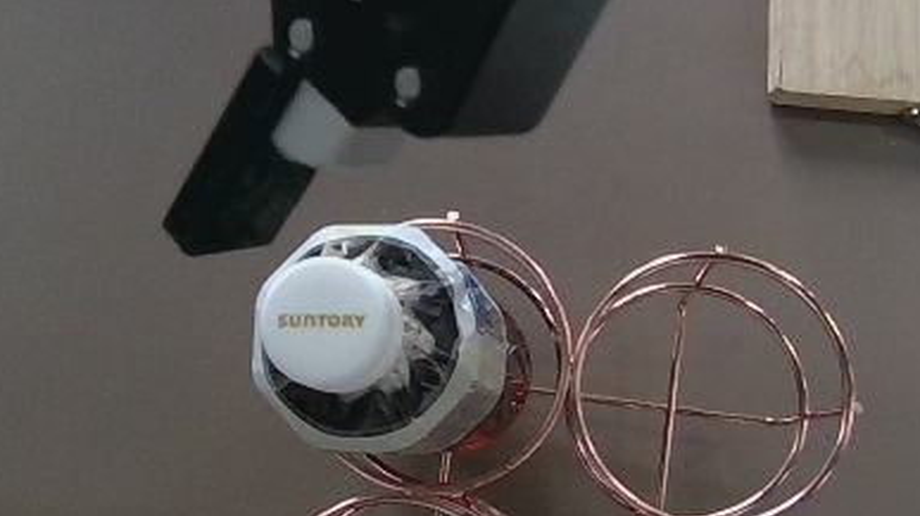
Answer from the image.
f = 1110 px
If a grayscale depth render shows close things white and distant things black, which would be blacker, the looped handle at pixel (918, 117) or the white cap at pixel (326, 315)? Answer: the looped handle
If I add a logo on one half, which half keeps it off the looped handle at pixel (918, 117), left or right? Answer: left
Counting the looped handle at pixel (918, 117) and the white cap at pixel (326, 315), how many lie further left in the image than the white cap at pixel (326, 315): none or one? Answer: none
